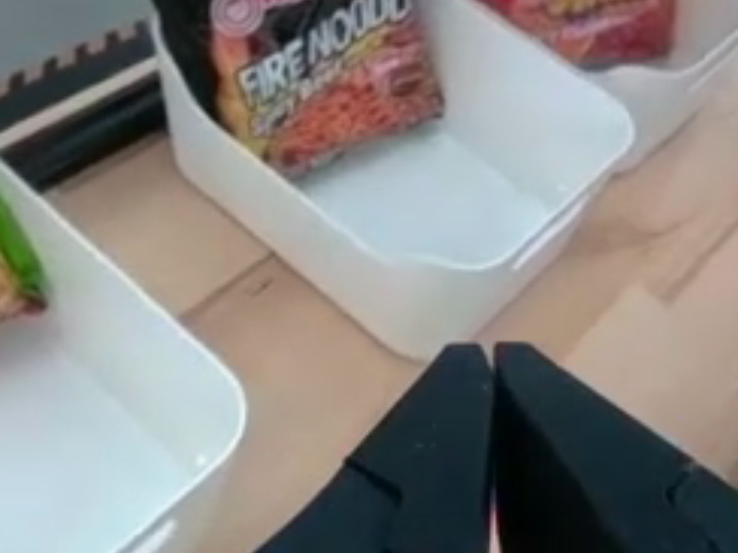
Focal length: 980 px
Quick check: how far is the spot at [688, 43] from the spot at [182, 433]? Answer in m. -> 0.402 m.
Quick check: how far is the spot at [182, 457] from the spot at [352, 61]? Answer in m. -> 0.198 m.
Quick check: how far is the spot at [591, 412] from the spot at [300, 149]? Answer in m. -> 0.395 m.
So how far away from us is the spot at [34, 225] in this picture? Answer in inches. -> 14.6 in.
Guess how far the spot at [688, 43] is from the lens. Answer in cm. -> 59.5 cm.
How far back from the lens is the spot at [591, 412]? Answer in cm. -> 8.6 cm.
